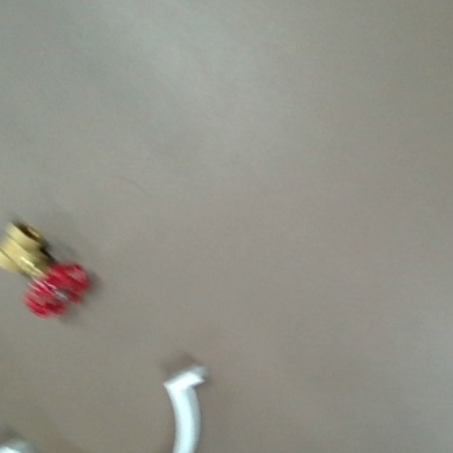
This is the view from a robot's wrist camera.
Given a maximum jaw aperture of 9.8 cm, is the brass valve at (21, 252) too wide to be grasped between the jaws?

Nope.

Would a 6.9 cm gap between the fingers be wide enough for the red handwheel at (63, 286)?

Yep.

